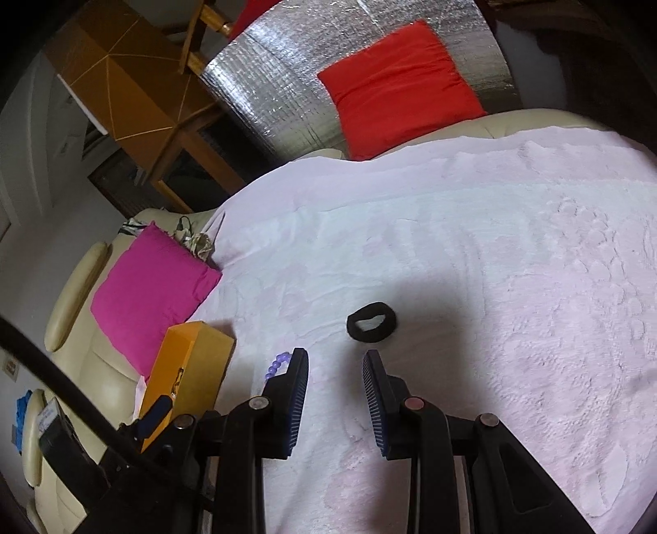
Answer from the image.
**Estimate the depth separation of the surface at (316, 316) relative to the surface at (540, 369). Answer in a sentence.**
Depth difference is 16.7 centimeters.

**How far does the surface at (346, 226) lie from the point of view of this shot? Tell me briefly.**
Roughly 37.8 centimeters.

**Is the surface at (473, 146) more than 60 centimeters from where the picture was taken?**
No.

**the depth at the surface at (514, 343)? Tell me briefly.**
14.9 centimeters or so.

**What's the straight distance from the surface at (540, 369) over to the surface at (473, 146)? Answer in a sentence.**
My estimate is 35.7 centimeters.

